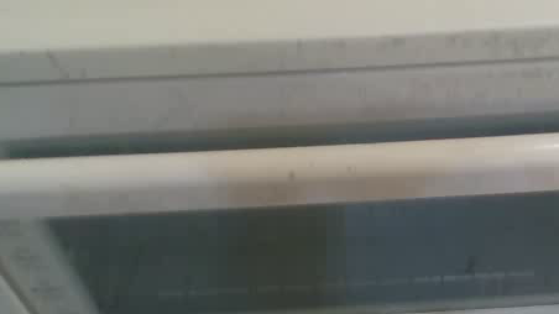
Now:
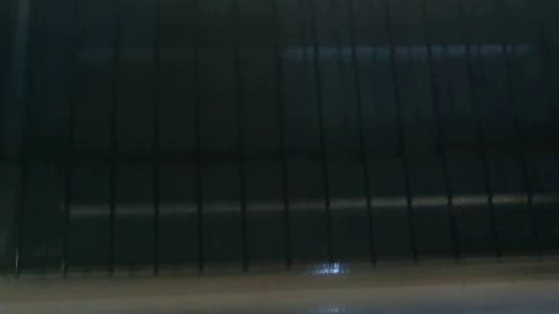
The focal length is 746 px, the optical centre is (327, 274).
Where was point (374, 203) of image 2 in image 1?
[386, 282]
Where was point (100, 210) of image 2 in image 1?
[177, 293]
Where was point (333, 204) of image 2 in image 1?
[354, 283]
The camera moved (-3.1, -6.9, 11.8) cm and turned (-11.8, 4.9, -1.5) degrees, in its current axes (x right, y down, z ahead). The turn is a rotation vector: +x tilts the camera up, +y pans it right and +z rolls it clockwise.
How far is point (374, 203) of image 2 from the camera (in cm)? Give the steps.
In image 1: (386, 282)
Lens distortion: small
Corrected for the turn = (386, 282) rotated by (11.8, -4.9, 1.5) degrees = (324, 127)
Parallax in y = 127 - 203 = -76 px
Pixels from centre = 127 - 274 = -147 px
Depth = (focal length * move down - pixels from centre * move ahead) / parallax = (746 * (-6.9) - (-147) * 11.8) / (-76) = (-5147.4 - (-1734.6)) / (-76) = -3412.8 / (-76) = 44.9 cm
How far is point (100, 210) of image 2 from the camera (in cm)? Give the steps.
In image 1: (177, 293)
Lens distortion: small
Corrected for the turn = (177, 293) rotated by (11.8, -4.9, 1.5) degrees = (108, 132)
Parallax in y = 132 - 210 = -78 px
Pixels from centre = 132 - 274 = -142 px
Depth = (focal length * move down - pixels from centre * move ahead) / parallax = (746 * (-6.9) - (-142) * 11.8) / (-78) = (-5147.4 - (-1675.6)) / (-78) = -3471.8 / (-78) = 44.5 cm
